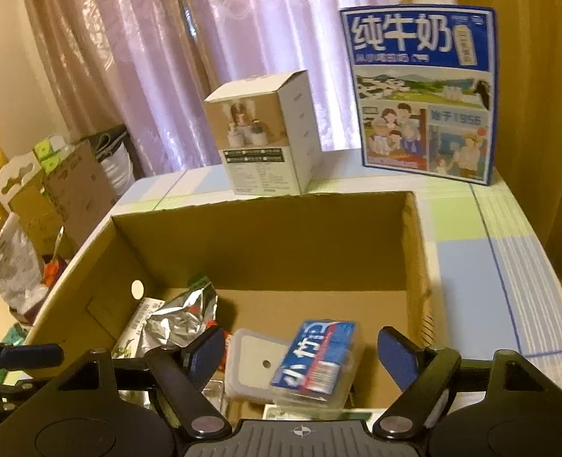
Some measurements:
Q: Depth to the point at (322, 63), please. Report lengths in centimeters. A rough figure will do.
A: It's 121 cm away.
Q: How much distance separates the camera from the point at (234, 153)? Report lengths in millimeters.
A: I'd say 507 mm.
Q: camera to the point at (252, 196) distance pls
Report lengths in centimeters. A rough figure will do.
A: The depth is 55 cm.
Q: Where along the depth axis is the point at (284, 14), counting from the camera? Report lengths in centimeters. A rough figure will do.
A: Its depth is about 111 cm.
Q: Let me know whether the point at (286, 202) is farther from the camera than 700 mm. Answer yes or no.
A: no
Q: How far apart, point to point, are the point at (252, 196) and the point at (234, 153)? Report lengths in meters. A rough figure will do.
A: approx 0.08 m
